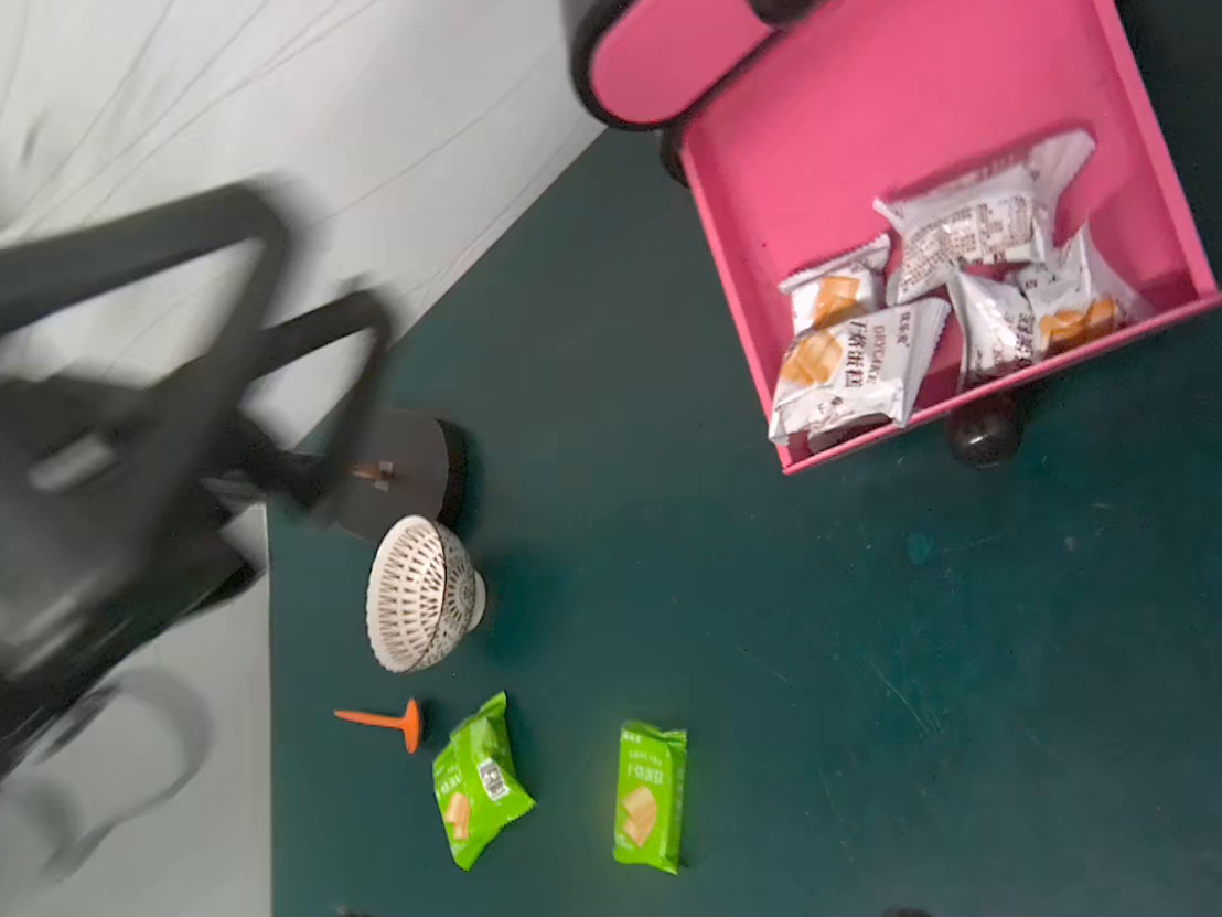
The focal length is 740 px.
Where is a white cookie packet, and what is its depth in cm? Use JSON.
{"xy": [853, 372], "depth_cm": 32.0}
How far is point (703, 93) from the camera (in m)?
0.338
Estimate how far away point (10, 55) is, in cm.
48.6
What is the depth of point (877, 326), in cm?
31.8
